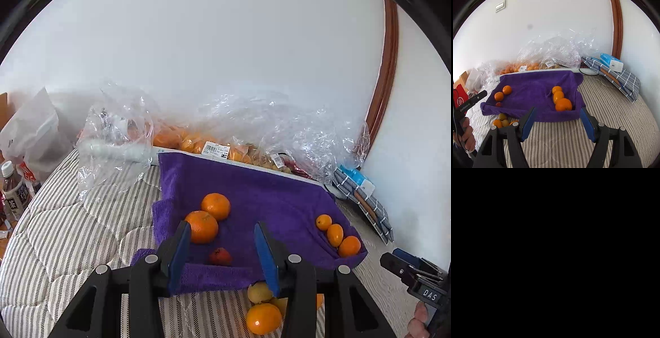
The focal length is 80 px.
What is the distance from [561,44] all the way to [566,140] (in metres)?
0.415

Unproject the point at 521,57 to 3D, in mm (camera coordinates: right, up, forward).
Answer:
(-227, 191, 431)

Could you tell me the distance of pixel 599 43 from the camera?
17.12 inches

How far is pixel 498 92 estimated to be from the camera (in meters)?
0.248

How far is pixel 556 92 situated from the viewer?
23.5 cm

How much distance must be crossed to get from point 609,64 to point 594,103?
8.94 inches

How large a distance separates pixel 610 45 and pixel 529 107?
64.5cm

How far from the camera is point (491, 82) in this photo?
330mm

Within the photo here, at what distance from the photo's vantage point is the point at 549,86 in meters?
0.294

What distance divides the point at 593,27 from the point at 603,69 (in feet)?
1.070

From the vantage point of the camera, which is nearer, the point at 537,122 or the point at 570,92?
the point at 537,122

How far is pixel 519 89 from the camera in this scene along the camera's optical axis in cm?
29.8

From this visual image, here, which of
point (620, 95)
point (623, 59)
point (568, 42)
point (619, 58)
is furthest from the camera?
point (619, 58)

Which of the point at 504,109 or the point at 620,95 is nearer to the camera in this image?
the point at 504,109

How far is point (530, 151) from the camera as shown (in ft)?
0.432

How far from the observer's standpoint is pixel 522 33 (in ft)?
1.211

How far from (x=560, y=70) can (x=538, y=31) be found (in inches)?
11.68

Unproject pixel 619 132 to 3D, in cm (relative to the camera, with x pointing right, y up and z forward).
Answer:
(6.5, -4.7, 5.6)

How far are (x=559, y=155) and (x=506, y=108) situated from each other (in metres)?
0.219

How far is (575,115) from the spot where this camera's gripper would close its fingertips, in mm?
73

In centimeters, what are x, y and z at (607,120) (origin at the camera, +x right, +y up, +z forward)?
(13.9, -9.1, 18.1)

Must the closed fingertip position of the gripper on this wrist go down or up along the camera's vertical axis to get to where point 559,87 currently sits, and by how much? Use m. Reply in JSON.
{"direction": "up", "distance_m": 0.039}

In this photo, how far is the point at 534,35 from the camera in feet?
1.271

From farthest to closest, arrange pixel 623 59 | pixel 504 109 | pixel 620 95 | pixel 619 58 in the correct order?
pixel 619 58
pixel 623 59
pixel 620 95
pixel 504 109

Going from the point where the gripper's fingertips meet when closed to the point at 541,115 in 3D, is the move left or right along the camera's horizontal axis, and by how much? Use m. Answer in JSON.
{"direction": "left", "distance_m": 0.040}

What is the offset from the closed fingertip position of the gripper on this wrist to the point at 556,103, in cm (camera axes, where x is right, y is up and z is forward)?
(-0.4, -0.4, 7.2)

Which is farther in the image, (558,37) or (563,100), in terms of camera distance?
(558,37)
